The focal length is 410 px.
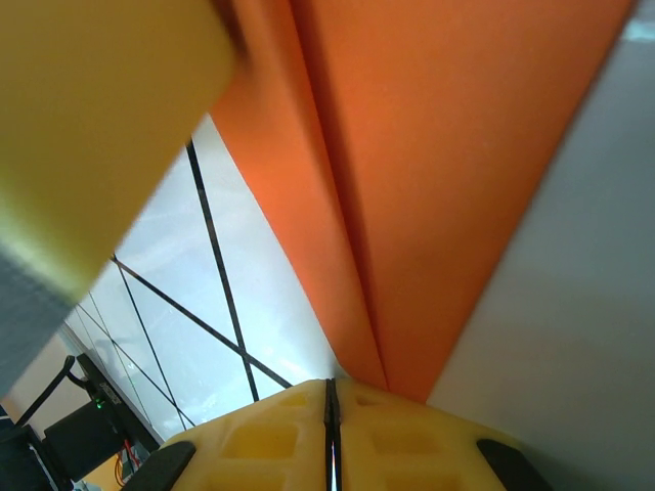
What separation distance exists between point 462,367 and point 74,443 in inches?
18.13

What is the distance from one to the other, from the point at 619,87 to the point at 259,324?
93 millimetres

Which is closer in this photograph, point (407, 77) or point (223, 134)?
point (407, 77)

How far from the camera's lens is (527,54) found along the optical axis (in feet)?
0.13

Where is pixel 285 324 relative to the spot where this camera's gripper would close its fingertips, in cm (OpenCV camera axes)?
(-1.2, -1.6, 0.6)

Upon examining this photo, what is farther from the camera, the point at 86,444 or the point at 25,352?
the point at 86,444

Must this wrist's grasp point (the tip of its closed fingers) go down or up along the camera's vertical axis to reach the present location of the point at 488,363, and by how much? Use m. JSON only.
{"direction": "up", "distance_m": 0.017}

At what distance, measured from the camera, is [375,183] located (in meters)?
0.06

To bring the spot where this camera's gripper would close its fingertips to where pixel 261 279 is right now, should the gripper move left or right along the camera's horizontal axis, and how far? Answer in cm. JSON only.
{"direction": "left", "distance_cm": 1.8}

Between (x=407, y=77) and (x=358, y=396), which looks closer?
(x=407, y=77)

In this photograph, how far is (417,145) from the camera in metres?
0.05

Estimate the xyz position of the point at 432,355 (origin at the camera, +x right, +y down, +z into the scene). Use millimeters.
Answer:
(18, 18, 68)

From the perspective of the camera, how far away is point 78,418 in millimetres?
405

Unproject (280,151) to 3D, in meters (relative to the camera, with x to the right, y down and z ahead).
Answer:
(-0.008, -0.017, 0.069)

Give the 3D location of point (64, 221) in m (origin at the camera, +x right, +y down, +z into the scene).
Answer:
(-0.028, -0.003, 0.043)

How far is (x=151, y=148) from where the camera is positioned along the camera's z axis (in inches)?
1.93

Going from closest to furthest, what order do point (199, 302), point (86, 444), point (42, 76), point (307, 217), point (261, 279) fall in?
point (42, 76)
point (307, 217)
point (261, 279)
point (199, 302)
point (86, 444)

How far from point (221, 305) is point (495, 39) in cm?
10.2

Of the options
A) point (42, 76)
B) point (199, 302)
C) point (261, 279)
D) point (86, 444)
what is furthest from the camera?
point (86, 444)

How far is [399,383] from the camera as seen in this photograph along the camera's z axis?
0.08m

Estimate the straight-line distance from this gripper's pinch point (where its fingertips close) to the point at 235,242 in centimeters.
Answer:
4.4

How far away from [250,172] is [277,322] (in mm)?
40

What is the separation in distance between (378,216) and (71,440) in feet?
1.52

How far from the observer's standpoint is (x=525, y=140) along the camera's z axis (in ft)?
0.14

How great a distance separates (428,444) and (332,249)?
3.6 cm

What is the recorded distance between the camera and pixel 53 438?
389 mm

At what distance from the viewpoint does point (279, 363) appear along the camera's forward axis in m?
0.11
